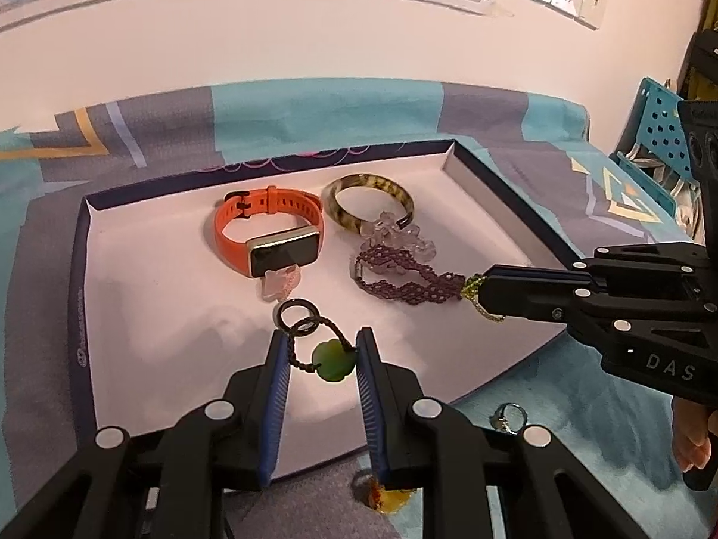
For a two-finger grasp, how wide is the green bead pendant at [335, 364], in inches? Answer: Around 0.6 inches across.
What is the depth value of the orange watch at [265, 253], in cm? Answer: Estimated at 19.3 centimeters.
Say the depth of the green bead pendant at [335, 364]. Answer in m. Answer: It's 0.122 meters away.
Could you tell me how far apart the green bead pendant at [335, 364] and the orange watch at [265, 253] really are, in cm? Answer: Somewhere around 8.7 centimeters.
